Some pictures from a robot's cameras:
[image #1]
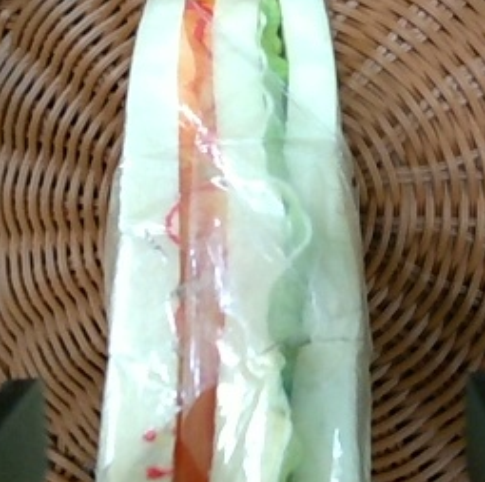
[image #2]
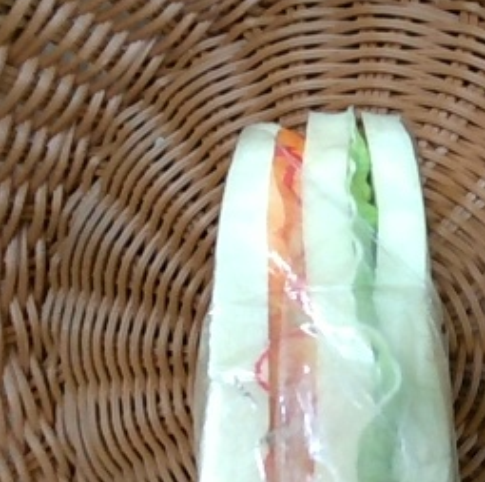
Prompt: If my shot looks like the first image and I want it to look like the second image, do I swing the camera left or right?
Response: Left

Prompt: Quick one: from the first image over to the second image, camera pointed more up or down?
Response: Up

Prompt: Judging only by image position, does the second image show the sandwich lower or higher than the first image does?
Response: Lower

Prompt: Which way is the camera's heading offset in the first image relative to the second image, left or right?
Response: Right

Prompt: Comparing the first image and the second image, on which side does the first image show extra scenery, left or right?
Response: Right

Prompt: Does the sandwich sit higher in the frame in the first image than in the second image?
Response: Yes

